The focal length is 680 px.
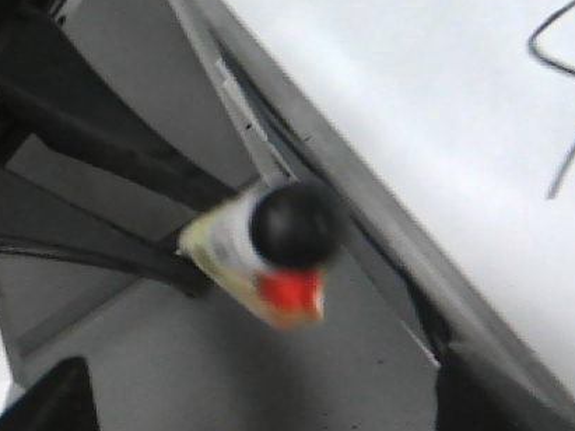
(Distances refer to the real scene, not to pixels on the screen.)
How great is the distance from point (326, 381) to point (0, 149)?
1086 millimetres

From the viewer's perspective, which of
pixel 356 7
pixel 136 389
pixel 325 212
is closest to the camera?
pixel 325 212

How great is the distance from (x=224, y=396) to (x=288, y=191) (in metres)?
1.211

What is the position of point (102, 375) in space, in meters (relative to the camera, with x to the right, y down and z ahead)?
(-0.372, 0.322, 1.370)

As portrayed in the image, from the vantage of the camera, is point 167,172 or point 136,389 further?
point 136,389

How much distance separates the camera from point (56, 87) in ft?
0.543

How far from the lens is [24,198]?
0.562 feet

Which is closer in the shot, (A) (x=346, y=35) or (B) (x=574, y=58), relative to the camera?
(B) (x=574, y=58)

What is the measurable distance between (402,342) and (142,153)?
1.090 meters

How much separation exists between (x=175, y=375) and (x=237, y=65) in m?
0.998

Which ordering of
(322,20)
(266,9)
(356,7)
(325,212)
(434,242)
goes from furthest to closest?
(266,9) > (322,20) > (356,7) > (434,242) > (325,212)

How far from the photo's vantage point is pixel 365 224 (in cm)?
33.0

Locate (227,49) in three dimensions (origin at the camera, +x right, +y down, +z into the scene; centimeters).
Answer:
(-3.9, -10.6, 43.9)

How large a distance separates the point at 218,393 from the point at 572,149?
43.94 inches

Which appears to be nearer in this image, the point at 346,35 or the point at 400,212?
the point at 400,212

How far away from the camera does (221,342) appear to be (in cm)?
133.1

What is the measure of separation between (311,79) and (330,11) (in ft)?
0.119

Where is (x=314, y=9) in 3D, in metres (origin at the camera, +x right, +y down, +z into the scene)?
(0.014, -0.108, 0.360)

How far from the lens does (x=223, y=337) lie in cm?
133.5

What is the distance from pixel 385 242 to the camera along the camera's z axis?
31.9cm

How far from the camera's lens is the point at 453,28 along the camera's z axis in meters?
0.280

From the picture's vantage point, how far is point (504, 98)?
10.30 inches

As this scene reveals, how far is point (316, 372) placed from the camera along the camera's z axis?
4.045ft
